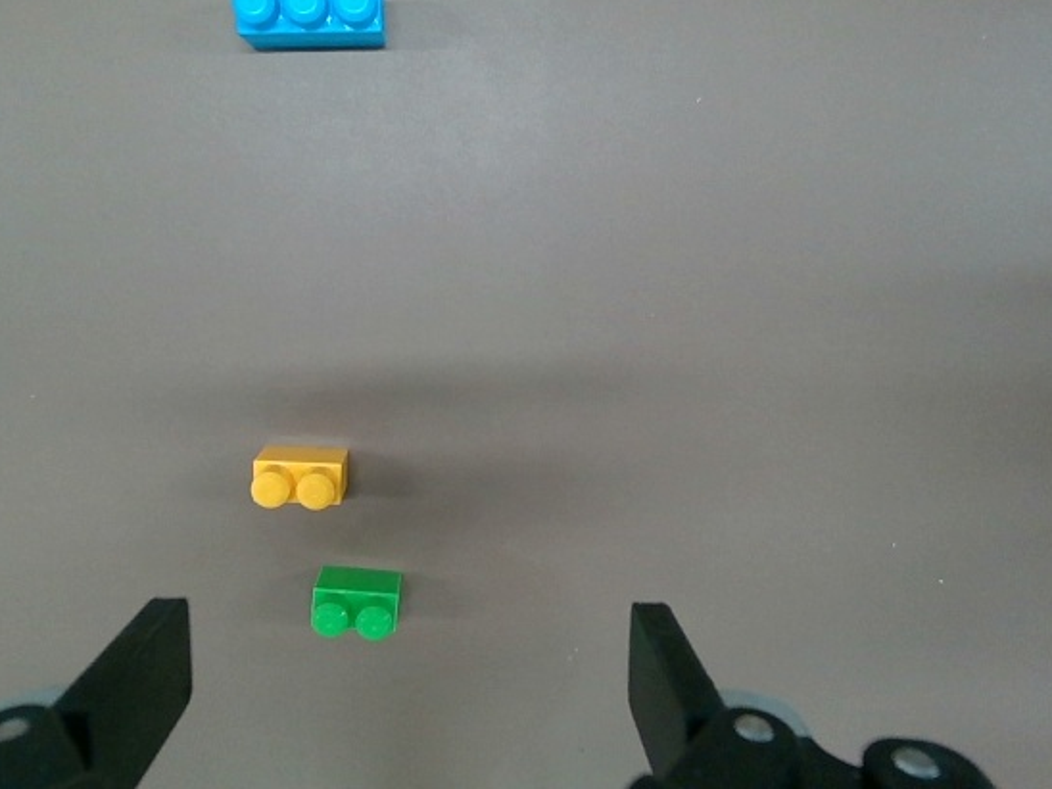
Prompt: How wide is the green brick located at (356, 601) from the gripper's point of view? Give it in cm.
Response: Approx. 6.4 cm.

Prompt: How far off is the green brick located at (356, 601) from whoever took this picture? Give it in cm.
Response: Approx. 53.7 cm.

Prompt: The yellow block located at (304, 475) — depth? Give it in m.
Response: Approx. 0.524 m.

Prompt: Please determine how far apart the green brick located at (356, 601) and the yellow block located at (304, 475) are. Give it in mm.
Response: Approx. 101 mm.

